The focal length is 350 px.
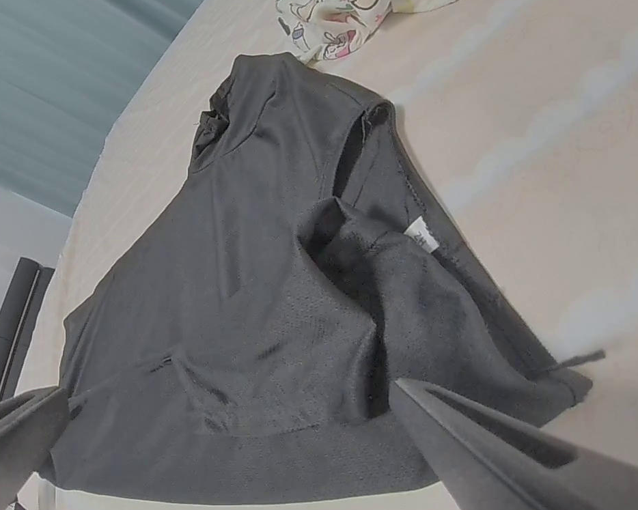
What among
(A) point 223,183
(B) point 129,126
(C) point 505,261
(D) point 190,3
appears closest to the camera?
(C) point 505,261

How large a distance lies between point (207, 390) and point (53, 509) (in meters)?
0.379

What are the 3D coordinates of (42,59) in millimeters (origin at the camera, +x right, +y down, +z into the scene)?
(-1345, -985, 1243)

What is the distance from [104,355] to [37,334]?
0.624 metres

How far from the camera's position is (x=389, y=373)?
0.156 meters

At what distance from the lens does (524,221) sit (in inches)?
5.55

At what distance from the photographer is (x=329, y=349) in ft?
0.582

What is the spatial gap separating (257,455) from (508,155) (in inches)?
7.55

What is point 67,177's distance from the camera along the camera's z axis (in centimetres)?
193.4

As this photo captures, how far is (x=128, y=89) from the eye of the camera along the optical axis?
151.5 cm

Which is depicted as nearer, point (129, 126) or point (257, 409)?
point (257, 409)

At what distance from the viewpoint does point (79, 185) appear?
79.57 inches

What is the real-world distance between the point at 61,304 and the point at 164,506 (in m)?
0.689

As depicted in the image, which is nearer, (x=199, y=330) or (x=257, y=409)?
(x=257, y=409)

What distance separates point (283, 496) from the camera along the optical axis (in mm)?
158

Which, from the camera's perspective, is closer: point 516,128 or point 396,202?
point 516,128

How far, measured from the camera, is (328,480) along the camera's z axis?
5.86 inches

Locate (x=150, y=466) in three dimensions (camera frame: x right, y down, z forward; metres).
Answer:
(-0.119, 0.169, 0.233)

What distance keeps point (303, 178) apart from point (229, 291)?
97mm

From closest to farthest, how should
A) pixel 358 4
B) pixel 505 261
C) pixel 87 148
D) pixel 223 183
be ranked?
pixel 505 261 → pixel 358 4 → pixel 223 183 → pixel 87 148

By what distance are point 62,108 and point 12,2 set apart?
2.157 ft

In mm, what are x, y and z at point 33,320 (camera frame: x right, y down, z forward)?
(-1782, 480, 1775)

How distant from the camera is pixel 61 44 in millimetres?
1217
